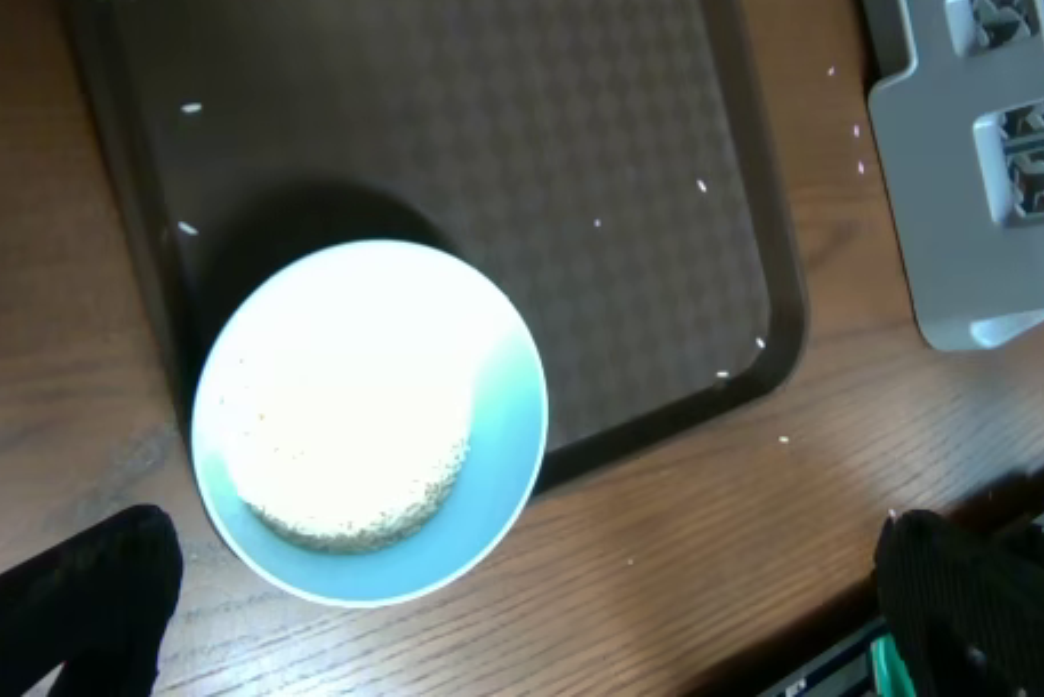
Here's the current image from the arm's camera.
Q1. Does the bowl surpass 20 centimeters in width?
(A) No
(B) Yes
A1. (A) No

